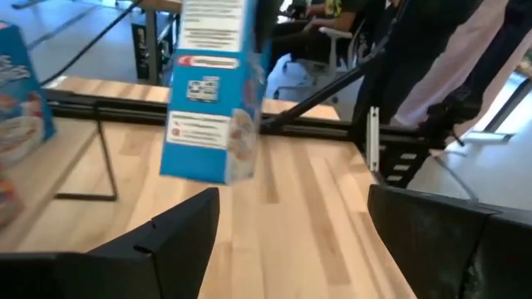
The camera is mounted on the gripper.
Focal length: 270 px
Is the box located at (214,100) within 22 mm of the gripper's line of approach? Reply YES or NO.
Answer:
NO
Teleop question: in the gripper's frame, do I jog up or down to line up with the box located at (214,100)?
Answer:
up
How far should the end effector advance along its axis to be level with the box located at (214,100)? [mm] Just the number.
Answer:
54
